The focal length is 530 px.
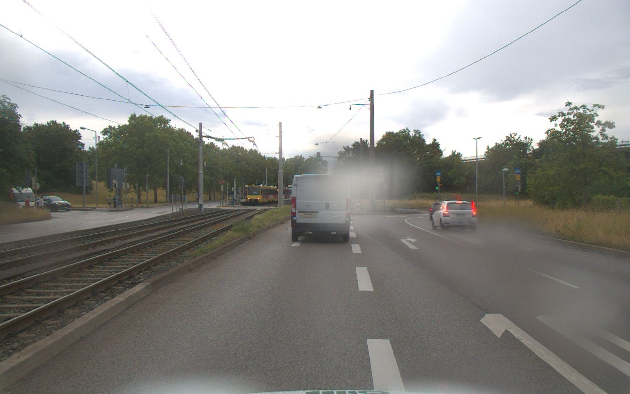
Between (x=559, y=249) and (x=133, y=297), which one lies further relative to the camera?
(x=559, y=249)

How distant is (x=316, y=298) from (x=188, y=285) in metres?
2.45

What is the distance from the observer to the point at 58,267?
1206 cm

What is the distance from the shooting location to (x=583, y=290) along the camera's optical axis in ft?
29.6

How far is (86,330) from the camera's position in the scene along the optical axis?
5.67 metres

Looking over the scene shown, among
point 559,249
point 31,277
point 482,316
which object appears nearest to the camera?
point 482,316

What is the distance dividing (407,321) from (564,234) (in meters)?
15.5

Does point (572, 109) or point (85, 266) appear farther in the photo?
point (572, 109)

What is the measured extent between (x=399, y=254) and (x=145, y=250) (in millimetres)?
7952

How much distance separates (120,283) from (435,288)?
18.9 ft

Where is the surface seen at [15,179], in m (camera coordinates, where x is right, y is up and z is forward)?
(-22.06, 0.98, 38.43)

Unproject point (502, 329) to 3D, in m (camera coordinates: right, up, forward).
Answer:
(2.18, -1.53, 6.31)

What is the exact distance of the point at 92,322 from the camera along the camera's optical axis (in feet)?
19.2

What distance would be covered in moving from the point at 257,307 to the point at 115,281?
3877mm

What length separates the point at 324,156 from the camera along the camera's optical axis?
64.2 m

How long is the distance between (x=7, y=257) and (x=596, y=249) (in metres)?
17.3

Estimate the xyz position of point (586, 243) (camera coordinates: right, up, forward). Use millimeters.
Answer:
(8720, -1548, 17374)

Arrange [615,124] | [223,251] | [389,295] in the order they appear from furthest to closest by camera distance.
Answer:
[615,124] > [223,251] > [389,295]

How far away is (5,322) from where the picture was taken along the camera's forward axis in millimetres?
7037

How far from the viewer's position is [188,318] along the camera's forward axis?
665 centimetres

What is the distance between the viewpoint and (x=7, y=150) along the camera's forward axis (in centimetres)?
3838

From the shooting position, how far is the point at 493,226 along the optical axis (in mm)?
27707

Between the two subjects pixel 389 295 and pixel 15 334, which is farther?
pixel 389 295
